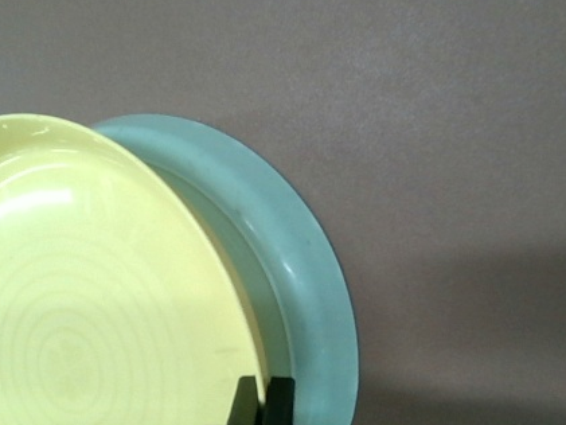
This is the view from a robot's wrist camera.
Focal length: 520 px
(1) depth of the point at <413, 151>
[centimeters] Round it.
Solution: about 17 cm
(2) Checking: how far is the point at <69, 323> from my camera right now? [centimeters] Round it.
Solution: about 20 cm
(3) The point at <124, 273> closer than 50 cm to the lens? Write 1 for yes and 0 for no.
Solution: 1
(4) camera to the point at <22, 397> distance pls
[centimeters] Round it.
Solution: about 21 cm
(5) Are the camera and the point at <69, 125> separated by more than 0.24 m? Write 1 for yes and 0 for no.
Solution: 0
